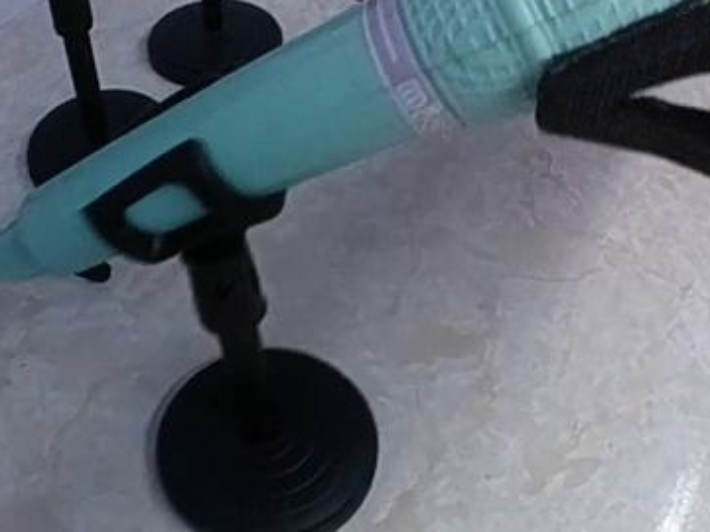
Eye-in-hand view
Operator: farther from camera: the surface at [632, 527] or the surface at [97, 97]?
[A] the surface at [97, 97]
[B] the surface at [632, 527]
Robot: A
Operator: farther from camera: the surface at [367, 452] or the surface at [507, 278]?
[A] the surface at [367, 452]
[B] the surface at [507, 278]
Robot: B
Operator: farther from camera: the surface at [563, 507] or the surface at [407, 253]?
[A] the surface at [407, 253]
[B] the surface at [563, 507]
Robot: A
